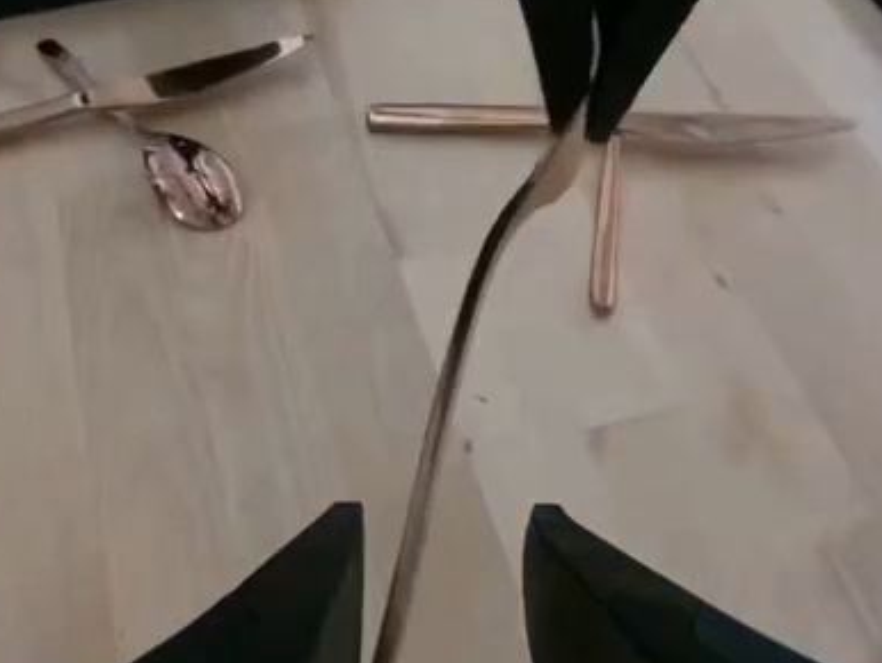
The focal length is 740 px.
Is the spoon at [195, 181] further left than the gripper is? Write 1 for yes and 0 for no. 1
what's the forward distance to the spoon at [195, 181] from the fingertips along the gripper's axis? approx. 25.9 centimeters
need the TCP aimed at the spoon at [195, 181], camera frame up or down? up
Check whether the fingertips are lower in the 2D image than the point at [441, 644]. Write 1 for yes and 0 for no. 0
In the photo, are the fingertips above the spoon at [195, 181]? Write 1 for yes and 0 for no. 0
